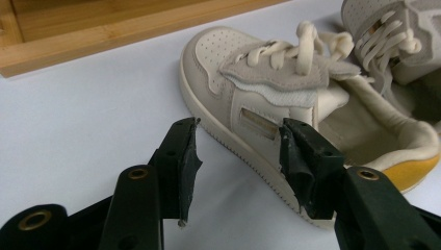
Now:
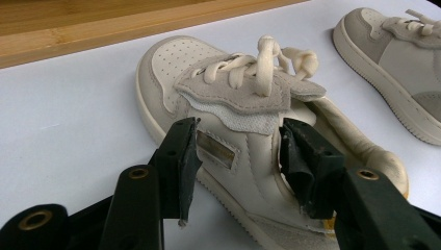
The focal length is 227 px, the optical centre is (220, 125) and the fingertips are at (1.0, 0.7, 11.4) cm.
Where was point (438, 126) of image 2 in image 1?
out of view
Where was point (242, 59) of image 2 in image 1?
[280, 44]
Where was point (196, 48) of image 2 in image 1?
[233, 37]
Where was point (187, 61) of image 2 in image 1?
[228, 49]
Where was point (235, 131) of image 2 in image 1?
[278, 106]
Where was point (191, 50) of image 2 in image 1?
[230, 39]
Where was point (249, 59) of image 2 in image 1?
[286, 44]
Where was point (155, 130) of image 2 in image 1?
[200, 112]
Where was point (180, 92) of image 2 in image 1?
[225, 75]
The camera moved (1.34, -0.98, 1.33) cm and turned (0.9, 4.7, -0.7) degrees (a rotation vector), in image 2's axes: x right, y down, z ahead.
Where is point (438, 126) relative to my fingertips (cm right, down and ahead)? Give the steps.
Same point in image 1: out of view, so can't triangulate
Depth: about 18.8 cm
Right of the camera = (x - centre x) * depth / focal length = (438 - 220) * 18.8 / 227 = 18.1 cm
Down from the camera = (y - centre y) * depth / focal length = (126 - 125) * 18.8 / 227 = 0.1 cm
From the fingertips = (right, down, depth) - fingertips = (18.1, 0.1, 18.8) - (1.0, 0.7, 11.4) = (17.1, -0.6, 7.4) cm
If I closed now, would that point be between the fingertips? no
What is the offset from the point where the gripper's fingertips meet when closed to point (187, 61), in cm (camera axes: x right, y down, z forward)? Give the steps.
Same point in image 1: (228, 49)
Lens distortion: small
Without the rotation = (228, 49) rotated by (-0.9, -4.7, 0.7) degrees = (210, 53)
Disparity in x = 210 - 187 = 23 px
Pixels from centre = 210 - 220 = -10 px
Depth = (focal length * move right - pixels from centre * move ahead) / disparity = (227 * 1.34 - (-10) * 1.33) / 23 = (304.18 - (-13.3)) / 23 = 317.48 / 23 = 13.8 cm
Right of the camera = (x - centre x) * depth / focal length = (187 - 220) * 13.8 / 227 = -2.0 cm
Down from the camera = (y - centre y) * depth / focal length = (61 - 125) * 13.8 / 227 = -3.9 cm
From the fingertips = (right, down, depth) - fingertips = (-2.0, -3.9, 13.8) - (1.0, 0.7, 11.4) = (-3.0, -4.6, 2.4) cm
If I closed now, would that point be between the fingertips? no
